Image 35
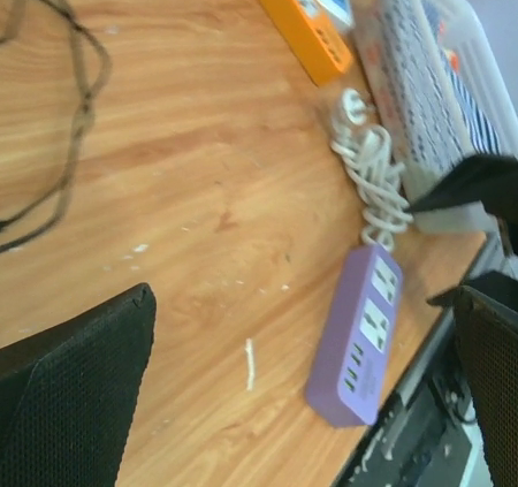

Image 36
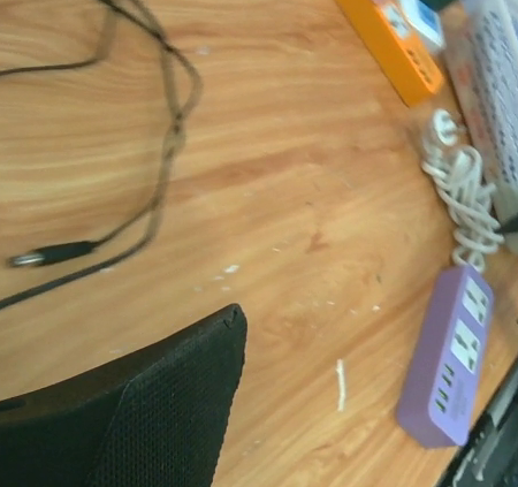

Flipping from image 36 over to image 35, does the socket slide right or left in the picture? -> left
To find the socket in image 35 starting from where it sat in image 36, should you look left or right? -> left
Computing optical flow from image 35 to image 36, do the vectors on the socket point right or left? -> right
